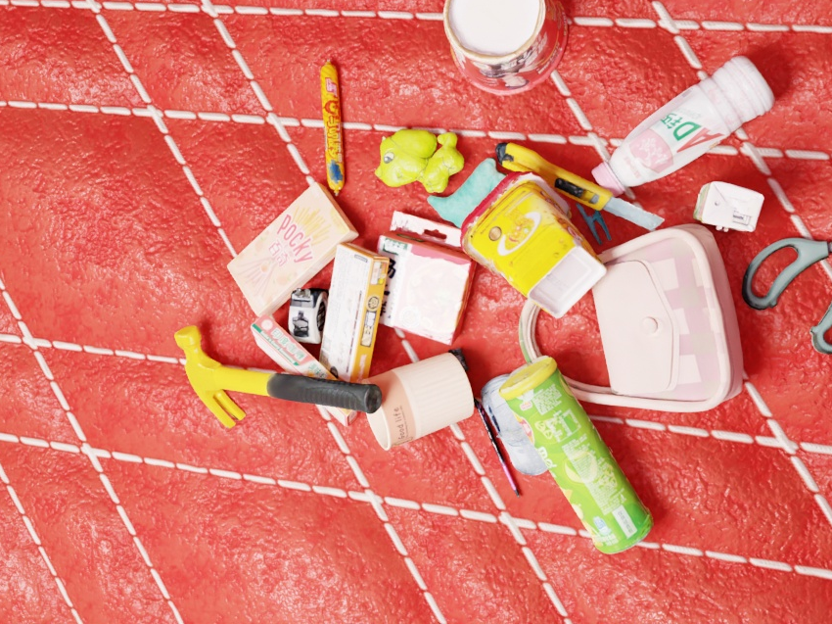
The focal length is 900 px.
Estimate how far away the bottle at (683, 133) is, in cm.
96.6
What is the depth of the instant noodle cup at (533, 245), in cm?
96.2
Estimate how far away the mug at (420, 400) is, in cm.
102.3
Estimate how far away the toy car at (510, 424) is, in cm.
102.8
